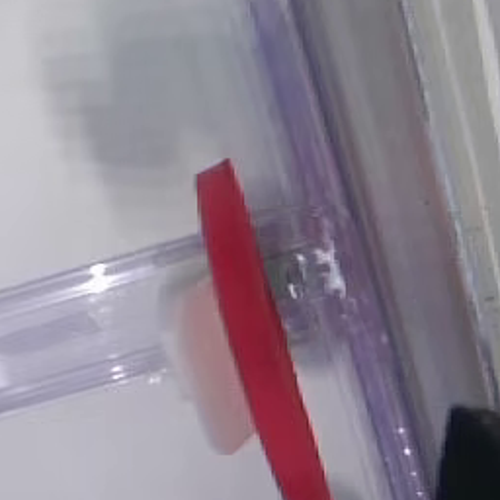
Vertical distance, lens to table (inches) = 10
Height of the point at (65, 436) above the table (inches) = 0
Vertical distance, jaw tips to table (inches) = 5
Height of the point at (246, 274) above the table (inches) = 3
